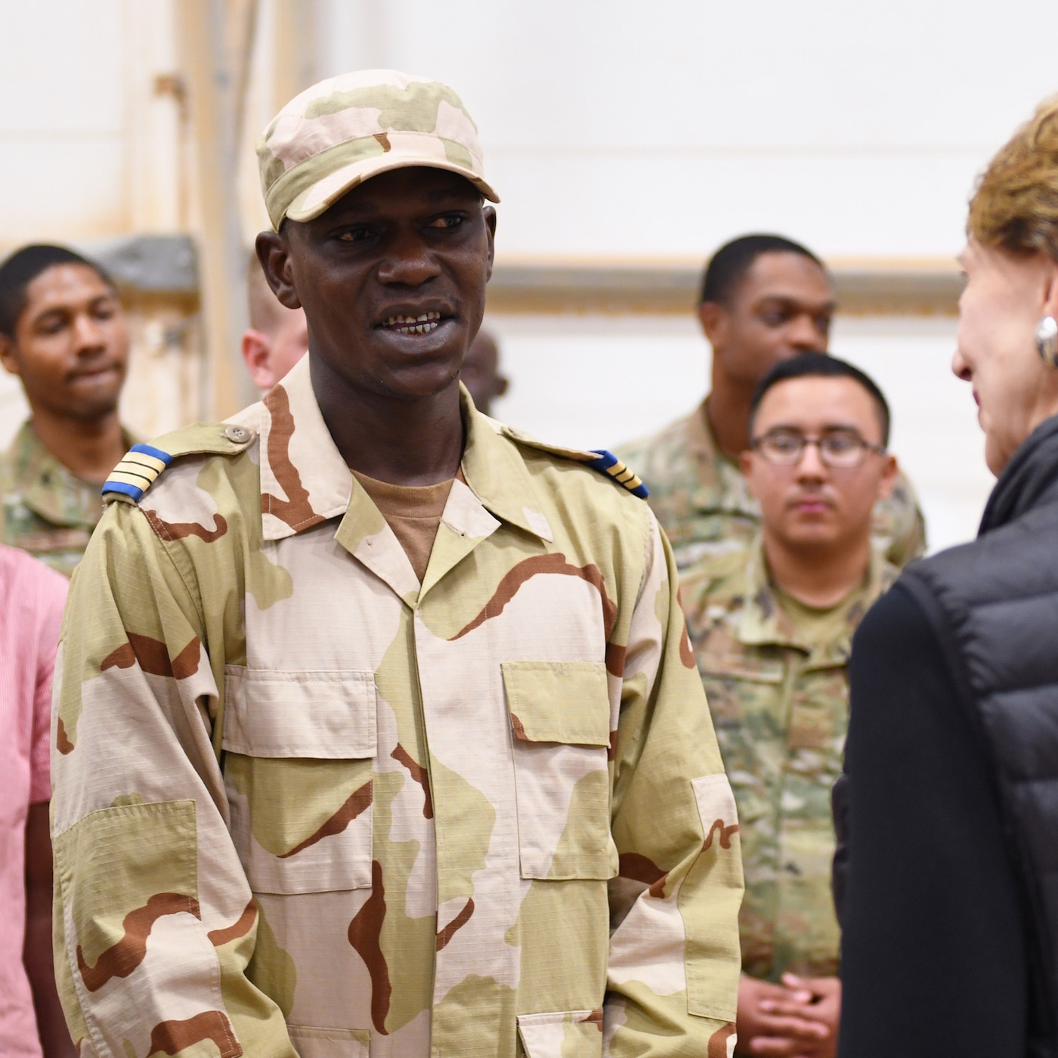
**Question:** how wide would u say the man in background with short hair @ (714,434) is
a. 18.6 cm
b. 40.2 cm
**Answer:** b

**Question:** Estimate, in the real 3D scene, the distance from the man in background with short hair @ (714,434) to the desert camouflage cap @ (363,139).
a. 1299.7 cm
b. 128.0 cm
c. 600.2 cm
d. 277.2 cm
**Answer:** b

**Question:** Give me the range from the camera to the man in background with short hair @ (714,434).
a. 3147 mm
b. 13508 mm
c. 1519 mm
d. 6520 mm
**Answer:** a

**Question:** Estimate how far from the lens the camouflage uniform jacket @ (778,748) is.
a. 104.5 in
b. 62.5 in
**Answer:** a

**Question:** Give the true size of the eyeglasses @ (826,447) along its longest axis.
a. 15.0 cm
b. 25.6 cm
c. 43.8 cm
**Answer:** a

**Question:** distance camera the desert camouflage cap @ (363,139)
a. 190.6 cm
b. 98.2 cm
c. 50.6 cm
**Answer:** a

